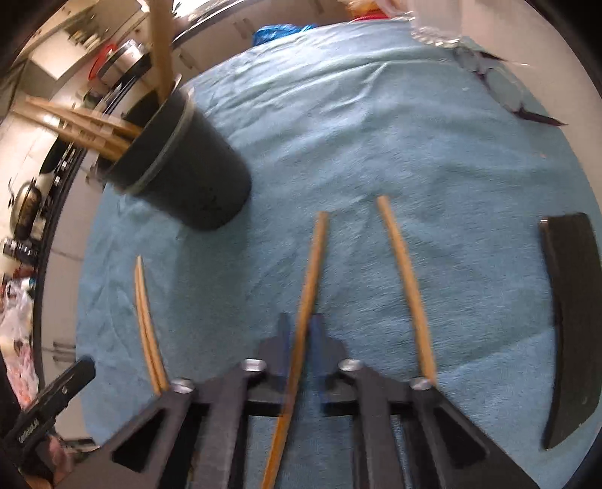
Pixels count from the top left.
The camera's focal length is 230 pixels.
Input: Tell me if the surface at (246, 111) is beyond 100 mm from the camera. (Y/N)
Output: Y
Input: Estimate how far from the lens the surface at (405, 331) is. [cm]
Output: 11.1
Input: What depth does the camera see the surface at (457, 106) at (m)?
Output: 0.131
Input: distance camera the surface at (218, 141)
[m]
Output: 0.134
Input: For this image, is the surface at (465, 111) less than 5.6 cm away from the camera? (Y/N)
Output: N
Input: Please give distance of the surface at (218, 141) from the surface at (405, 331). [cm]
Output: 16.3
